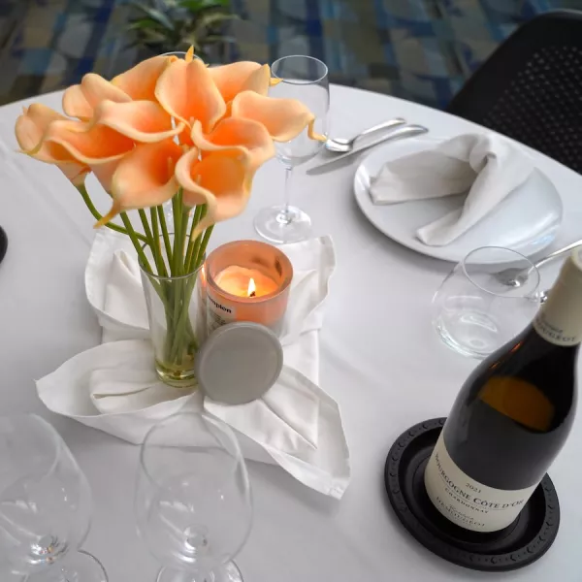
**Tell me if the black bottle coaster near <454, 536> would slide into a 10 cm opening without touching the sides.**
no

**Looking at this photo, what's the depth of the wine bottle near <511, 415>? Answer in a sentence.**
In this image, the depth of the wine bottle near <511, 415> is roughly 89.0 cm.

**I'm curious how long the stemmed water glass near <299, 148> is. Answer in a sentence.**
The longest side of the stemmed water glass near <299, 148> is approximately 21.9 cm.

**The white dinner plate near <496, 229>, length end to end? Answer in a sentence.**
The true length of the white dinner plate near <496, 229>, not its pixel size, is 25.9 cm.

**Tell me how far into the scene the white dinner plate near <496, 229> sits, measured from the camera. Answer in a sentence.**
The scene depth at the white dinner plate near <496, 229> is 121.7 cm.

